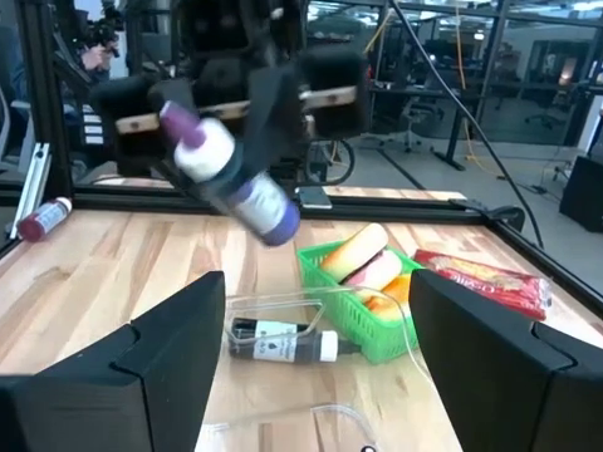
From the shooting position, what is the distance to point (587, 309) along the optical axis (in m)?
0.505

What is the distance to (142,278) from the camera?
0.487 meters

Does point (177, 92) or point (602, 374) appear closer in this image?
point (602, 374)

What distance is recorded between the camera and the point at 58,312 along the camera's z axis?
0.413 meters

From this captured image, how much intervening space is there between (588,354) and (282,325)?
1.071 feet

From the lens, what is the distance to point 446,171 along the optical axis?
4.138 meters

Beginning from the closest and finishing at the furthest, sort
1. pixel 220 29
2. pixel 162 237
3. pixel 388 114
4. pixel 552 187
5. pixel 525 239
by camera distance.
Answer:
pixel 220 29 → pixel 162 237 → pixel 525 239 → pixel 552 187 → pixel 388 114

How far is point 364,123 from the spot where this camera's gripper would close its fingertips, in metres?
0.199

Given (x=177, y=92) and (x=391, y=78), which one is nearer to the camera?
(x=177, y=92)

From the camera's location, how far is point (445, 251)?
625 millimetres

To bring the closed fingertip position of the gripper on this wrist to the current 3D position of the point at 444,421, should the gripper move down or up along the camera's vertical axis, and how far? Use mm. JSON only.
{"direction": "down", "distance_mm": 141}

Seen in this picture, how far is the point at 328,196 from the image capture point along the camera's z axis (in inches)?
29.68

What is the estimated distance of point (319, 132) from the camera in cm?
29.3

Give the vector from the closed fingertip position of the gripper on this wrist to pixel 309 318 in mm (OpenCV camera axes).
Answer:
(1, 82, 332)

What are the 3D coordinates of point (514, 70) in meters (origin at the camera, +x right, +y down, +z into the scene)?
(2.419, -1.766, 4.677)

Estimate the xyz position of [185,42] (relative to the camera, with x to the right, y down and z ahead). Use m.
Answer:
(-0.078, -0.124, 0.270)

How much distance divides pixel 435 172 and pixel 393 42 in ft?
4.375

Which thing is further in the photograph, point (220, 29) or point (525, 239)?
point (525, 239)

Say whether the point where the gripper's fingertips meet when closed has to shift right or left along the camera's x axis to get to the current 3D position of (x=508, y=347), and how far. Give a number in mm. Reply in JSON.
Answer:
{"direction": "right", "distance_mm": 27}

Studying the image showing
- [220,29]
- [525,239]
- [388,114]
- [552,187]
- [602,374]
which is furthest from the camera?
[388,114]

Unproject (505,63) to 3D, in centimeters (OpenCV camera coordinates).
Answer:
(231.2, -184.7, 466.1)

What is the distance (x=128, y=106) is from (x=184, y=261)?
0.285 metres

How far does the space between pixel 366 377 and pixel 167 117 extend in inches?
11.17

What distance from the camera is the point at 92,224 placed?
0.609m

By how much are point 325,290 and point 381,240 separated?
0.258ft

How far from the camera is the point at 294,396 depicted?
0.343 meters

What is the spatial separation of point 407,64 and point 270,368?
13.886ft
